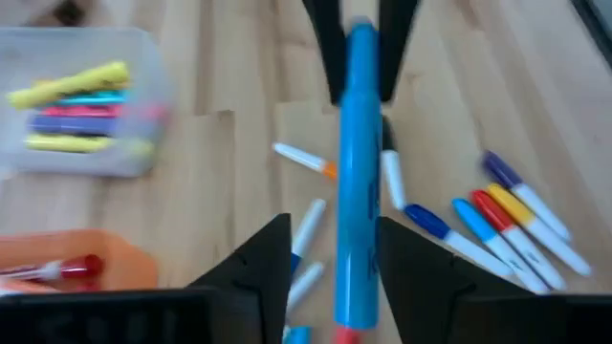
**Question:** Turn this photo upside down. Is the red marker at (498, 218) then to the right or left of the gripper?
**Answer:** Left.

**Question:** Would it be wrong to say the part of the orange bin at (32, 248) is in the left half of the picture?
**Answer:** No.

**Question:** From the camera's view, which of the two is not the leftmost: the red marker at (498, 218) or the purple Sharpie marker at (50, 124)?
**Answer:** The red marker.

